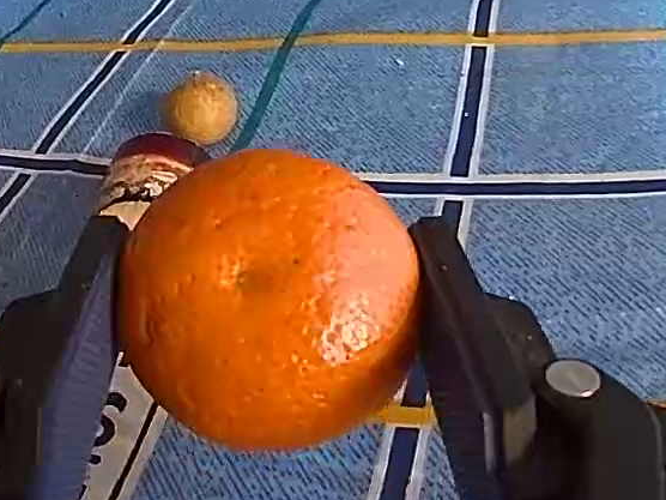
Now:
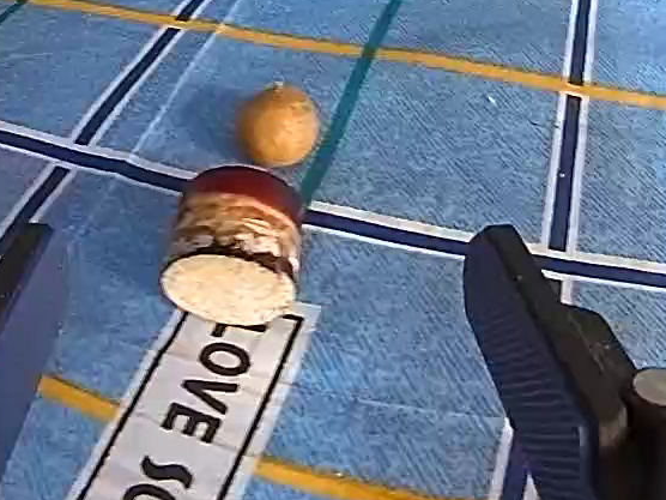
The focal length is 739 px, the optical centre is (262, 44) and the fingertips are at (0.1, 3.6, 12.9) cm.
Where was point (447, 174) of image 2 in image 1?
[358, 129]
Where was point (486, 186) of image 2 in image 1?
[394, 134]
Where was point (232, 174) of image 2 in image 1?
[145, 141]
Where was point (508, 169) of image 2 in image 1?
[415, 117]
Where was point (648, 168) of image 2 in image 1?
[552, 96]
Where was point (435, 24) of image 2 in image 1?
[350, 9]
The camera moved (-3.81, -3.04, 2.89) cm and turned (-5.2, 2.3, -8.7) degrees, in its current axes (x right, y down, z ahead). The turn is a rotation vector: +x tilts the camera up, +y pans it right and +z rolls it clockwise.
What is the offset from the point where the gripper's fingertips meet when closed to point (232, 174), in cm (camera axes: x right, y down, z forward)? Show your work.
Match in image 1: (145, 141)
Lens distortion: small
With the camera's turn undone = (145, 141) rotated by (5.2, -2.3, 8.7) degrees = (107, 53)
Parallax in x = 107 - 232 = -125 px
Pixels from centre = 107 - 262 = -155 px
Depth = (focal length · move right - pixels from centre · move ahead) / parallax = (739 · (-3.81) - (-155) · 2.89) / (-125) = (-2815.59 - (-447.95)) / (-125) = -2367.64 / (-125) = 18.9 cm
Right of the camera = (x - centre x) · depth / focal length = (232 - 262) · 18.9 / 739 = -0.8 cm
Down from the camera = (y - centre y) · depth / focal length = (174 - 44) · 18.9 / 739 = 3.3 cm
From the fingertips = (right, down, depth) - fingertips = (-0.8, 3.3, 18.9) - (0.1, 3.6, 12.9) = (-0.9, -0.3, 6.0) cm
Would the fingertips close on that exact spot? no
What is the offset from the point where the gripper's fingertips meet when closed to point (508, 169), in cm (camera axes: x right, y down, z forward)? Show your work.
Match in image 1: (415, 117)
Lens distortion: too large to triangulate
Estimated depth ≈ 22.1 cm
Right of the camera ≈ 7.7 cm
Down from the camera ≈ 3.9 cm
From the fingertips = (right, down, depth) - fingertips = (7.7, 3.9, 22.1) - (0.1, 3.6, 12.9) = (7.6, 0.3, 9.2) cm
Would the fingertips close on that exact spot? no
